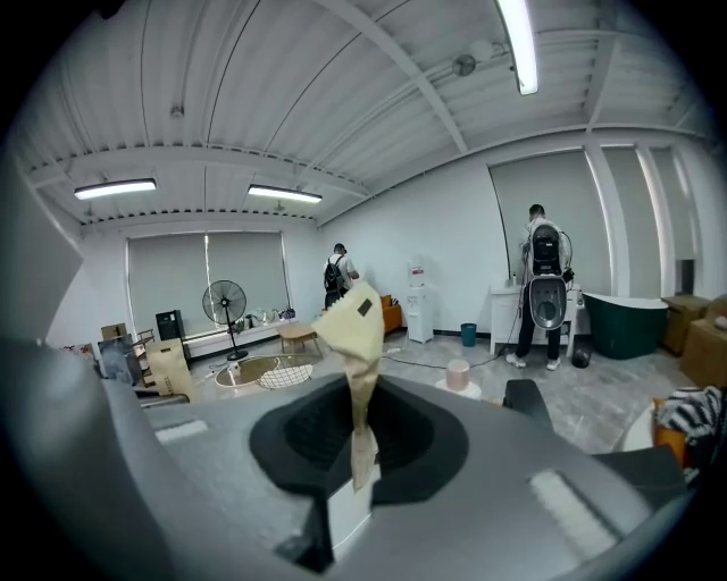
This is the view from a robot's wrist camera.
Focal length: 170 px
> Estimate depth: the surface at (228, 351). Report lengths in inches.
Somewhere near 114.1 inches.
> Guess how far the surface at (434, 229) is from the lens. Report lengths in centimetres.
Depth: 257.7 centimetres.
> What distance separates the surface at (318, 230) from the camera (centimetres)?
The depth is 464.9 centimetres.
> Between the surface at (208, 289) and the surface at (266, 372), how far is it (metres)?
Estimated: 2.852 metres.
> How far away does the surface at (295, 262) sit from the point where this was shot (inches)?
The surface at (295, 262) sits about 167.0 inches away.
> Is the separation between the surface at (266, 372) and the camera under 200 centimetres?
Yes.
